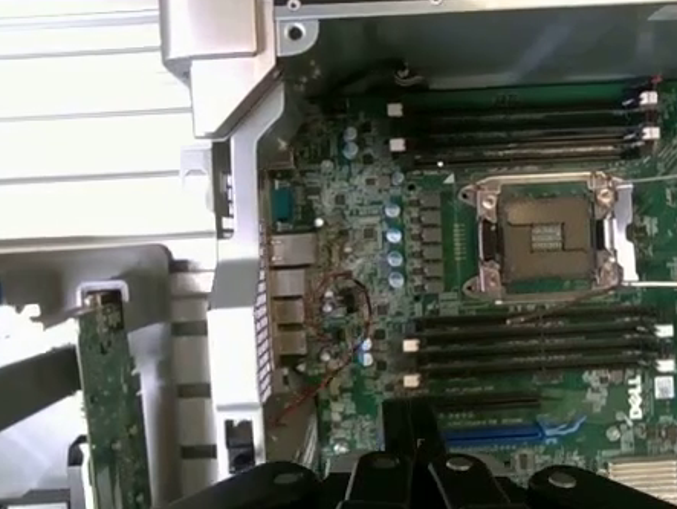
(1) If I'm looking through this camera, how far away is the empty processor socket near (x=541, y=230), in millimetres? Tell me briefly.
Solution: Along the camera's viewing axis, the empty processor socket near (x=541, y=230) is 356 mm out.
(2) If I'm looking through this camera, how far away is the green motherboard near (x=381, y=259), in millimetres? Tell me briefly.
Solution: Along the camera's viewing axis, the green motherboard near (x=381, y=259) is 362 mm out.
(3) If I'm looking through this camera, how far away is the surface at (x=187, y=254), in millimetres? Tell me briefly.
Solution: Along the camera's viewing axis, the surface at (x=187, y=254) is 387 mm out.
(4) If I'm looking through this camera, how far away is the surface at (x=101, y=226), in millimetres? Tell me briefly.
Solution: Along the camera's viewing axis, the surface at (x=101, y=226) is 389 mm out.
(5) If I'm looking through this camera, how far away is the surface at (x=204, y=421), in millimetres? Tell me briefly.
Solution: Along the camera's viewing axis, the surface at (x=204, y=421) is 388 mm out.
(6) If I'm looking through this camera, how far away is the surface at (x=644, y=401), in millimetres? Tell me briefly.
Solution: Along the camera's viewing axis, the surface at (x=644, y=401) is 356 mm out.
